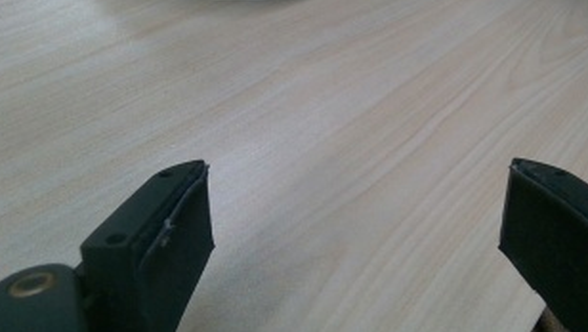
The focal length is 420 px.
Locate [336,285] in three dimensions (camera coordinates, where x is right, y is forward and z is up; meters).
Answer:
(0.015, 0.145, -0.042)

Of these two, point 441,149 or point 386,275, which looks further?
point 441,149

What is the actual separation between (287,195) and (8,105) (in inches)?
4.05

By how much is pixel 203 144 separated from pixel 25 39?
8.0cm

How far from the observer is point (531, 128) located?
20.6 centimetres

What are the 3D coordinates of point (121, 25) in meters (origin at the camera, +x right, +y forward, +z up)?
(-0.073, 0.177, 0.059)

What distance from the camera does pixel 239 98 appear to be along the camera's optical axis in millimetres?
173

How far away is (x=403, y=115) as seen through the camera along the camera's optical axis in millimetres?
190

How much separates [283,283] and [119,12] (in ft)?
0.437

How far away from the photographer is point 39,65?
16.0 centimetres

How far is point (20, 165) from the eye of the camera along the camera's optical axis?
141mm

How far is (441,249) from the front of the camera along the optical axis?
0.530 ft

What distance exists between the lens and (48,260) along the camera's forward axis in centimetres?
12.9

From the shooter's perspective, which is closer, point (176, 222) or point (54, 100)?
point (176, 222)

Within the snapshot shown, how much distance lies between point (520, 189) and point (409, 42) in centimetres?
14.8

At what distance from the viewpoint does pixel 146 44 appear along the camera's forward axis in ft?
0.575

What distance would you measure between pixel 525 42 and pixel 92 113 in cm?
23.8

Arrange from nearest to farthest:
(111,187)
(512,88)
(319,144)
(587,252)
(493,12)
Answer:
1. (587,252)
2. (111,187)
3. (319,144)
4. (512,88)
5. (493,12)

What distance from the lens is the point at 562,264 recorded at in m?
0.075

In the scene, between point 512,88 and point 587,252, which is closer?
point 587,252

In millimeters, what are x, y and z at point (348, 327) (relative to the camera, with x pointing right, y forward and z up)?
(18, 139, -54)

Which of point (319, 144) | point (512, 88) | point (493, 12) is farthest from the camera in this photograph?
point (493, 12)

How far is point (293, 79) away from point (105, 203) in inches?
3.61
